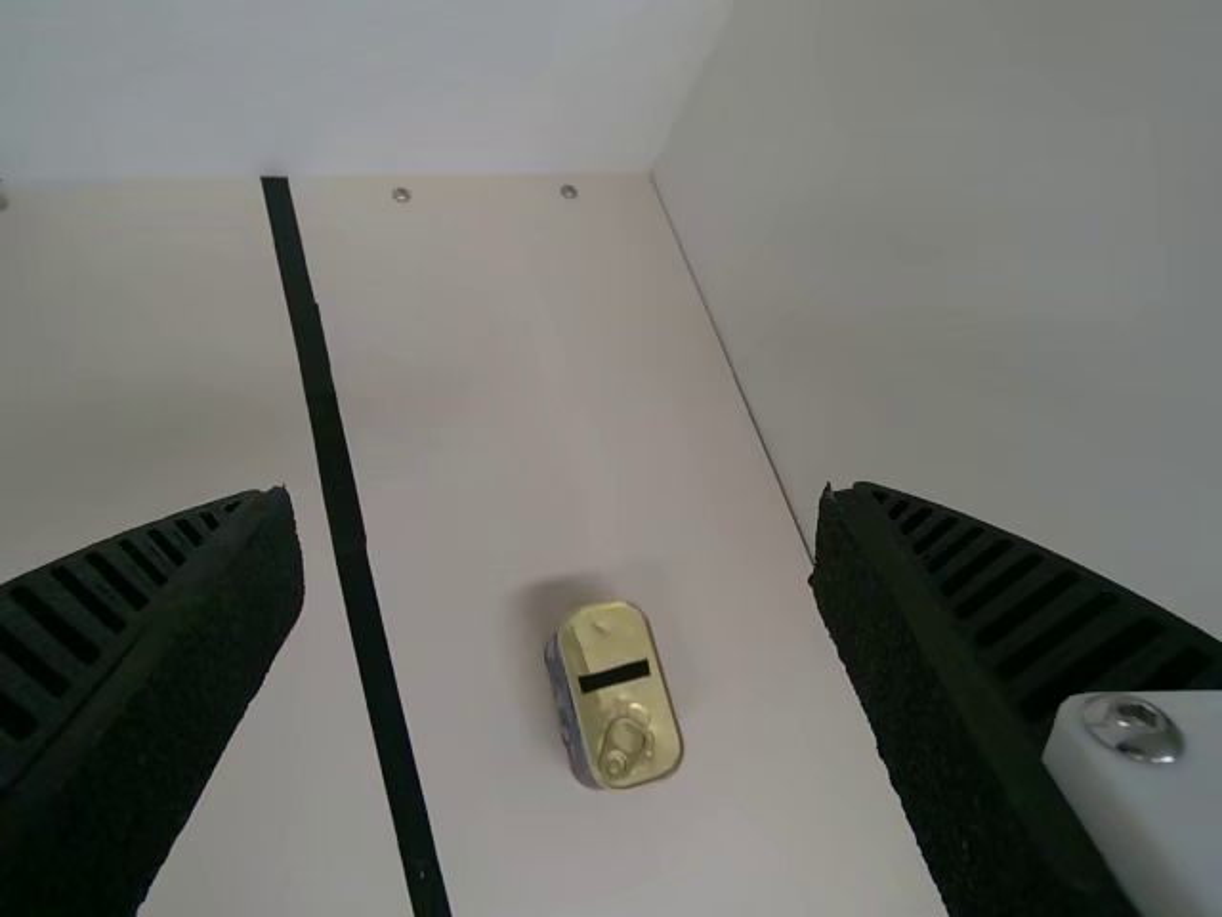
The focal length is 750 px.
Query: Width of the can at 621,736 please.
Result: Approx. 6.3 centimeters
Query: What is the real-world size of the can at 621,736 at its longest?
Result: Approx. 10.0 centimeters
